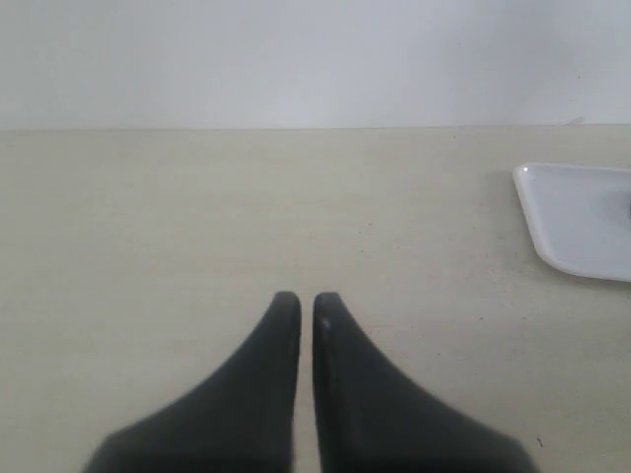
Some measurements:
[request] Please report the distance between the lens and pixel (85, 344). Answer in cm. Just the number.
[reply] 35.5
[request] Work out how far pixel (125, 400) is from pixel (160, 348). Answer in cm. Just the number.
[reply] 4.4
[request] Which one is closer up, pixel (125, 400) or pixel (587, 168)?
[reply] pixel (125, 400)
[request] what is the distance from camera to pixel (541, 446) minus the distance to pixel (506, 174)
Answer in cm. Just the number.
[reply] -26.5
